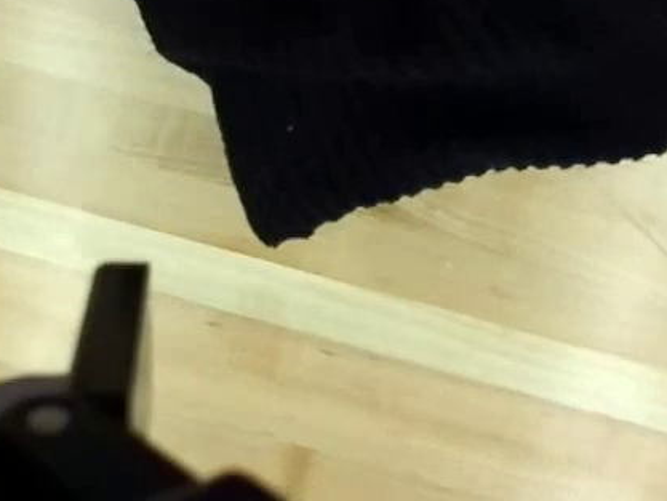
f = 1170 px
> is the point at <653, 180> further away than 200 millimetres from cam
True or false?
True.
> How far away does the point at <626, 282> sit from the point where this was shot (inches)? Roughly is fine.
It's 18 inches away.
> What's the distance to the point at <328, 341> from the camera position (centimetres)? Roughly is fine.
It's about 48 centimetres away.
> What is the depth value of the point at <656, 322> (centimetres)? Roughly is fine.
46 centimetres or so.
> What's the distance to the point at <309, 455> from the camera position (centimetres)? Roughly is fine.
Looks like 50 centimetres.
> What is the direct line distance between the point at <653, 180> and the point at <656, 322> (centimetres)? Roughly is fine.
Around 6 centimetres, point to point.
